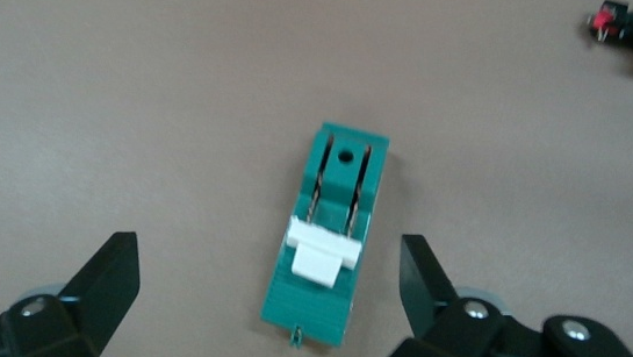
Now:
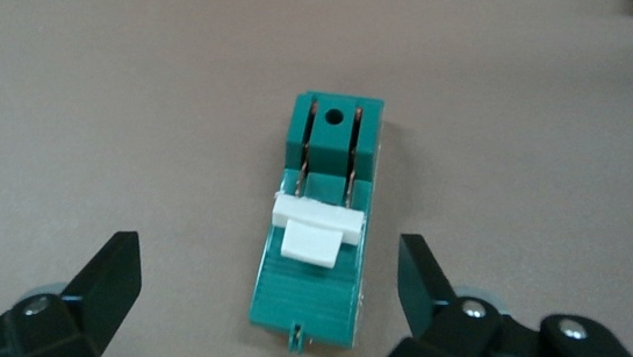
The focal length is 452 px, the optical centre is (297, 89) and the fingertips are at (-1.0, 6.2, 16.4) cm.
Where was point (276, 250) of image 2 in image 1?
[287, 265]
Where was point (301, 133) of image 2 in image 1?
[317, 166]
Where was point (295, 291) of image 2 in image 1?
[299, 299]
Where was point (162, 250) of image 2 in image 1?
[189, 244]
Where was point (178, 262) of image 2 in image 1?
[201, 256]
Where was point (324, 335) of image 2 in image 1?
[319, 336]
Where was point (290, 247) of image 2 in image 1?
[299, 266]
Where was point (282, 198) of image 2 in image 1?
[296, 224]
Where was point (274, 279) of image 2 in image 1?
[283, 288]
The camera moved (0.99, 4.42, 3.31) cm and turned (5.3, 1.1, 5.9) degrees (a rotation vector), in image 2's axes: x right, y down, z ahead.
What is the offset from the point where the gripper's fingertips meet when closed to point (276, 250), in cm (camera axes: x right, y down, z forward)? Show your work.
Match in image 1: (287, 265)
Lens distortion: small
Corrected for the turn = (287, 265) rotated by (-5.3, -1.1, -5.9) degrees = (299, 316)
Parallax in y = 316 - 250 = 66 px
Pixels from centre = 316 - 89 = 227 px
Depth = (focal length * move down - pixels from centre * move ahead) / parallax = (452 * 4.42 - 227 * 3.31) / 66 = (1997.84 - 751.37) / 66 = 1246.47 / 66 = 18.9 cm
Right of the camera = (x - centre x) * depth / focal length = (276 - 297) * 18.9 / 452 = -0.9 cm
Down from the camera = (y - centre y) * depth / focal length = (250 - 89) * 18.9 / 452 = 6.7 cm
From the fingertips = (right, down, depth) - fingertips = (-0.9, 6.7, 18.9) - (-1.0, 6.2, 16.4) = (0.1, 0.5, 2.5) cm
Between the fingers? no
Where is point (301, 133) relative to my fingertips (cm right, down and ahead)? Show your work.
Match in image 1: (317, 166)
Lens distortion: small
Corrected for the turn = (317, 166) rotated by (-5.3, -1.1, -5.9) degrees = (319, 208)
Parallax in y = 208 - 133 = 75 px
Pixels from centre = 208 - 89 = 119 px
Depth = (focal length * move down - pixels from centre * move ahead) / parallax = (452 * 4.42 - 119 * 3.31) / 75 = (1997.84 - 393.89) / 75 = 1603.95 / 75 = 21.4 cm
Right of the camera = (x - centre x) * depth / focal length = (301 - 297) * 21.4 / 452 = 0.2 cm
Down from the camera = (y - centre y) * depth / focal length = (133 - 89) * 21.4 / 452 = 2.1 cm
From the fingertips = (right, down, depth) - fingertips = (0.2, 2.1, 21.4) - (-1.0, 6.2, 16.4) = (1.2, -4.1, 5.0) cm
Between the fingers? no
